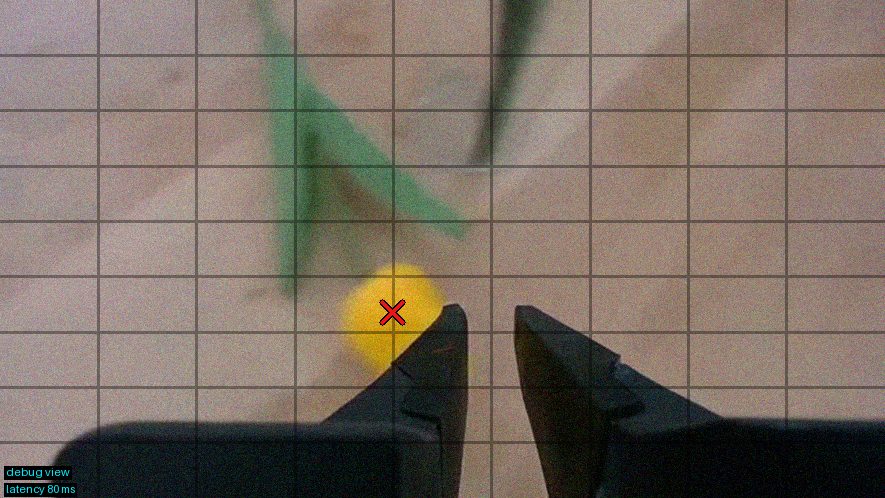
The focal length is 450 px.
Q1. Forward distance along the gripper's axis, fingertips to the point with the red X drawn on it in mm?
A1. about 28mm

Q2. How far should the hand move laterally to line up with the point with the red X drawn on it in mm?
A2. left by 27mm

